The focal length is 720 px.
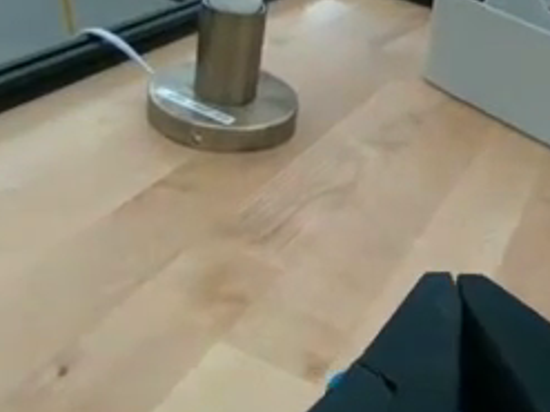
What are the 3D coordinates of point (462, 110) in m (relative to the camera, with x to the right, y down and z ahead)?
(0.148, -0.075, 0.551)

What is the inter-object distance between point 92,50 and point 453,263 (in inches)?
11.34

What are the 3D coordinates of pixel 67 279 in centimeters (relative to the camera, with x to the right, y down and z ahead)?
(-9.1, 3.3, 34.5)

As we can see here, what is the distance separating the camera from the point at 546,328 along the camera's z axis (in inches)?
3.23

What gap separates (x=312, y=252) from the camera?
380 millimetres

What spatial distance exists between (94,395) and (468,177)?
11.00 inches

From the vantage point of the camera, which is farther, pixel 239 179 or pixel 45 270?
pixel 239 179

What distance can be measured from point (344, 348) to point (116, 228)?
0.437 ft

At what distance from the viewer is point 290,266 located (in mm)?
369

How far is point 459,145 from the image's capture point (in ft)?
1.65

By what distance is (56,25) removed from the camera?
8.691ft

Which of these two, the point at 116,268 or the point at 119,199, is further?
the point at 119,199

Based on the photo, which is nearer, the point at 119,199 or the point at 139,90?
the point at 119,199

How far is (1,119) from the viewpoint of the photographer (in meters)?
0.45

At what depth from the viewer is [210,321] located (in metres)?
0.33

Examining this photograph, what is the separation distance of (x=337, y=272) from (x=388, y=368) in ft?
0.97

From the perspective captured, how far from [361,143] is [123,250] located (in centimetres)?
18.9

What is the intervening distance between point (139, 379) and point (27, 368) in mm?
42

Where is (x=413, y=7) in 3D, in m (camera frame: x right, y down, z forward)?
(0.149, -0.212, 0.750)

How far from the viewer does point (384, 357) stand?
0.251 feet

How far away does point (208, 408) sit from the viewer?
29.1 centimetres

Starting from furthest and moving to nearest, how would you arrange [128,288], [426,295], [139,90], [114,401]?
[139,90]
[128,288]
[114,401]
[426,295]

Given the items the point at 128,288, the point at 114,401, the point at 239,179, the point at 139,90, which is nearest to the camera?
the point at 114,401
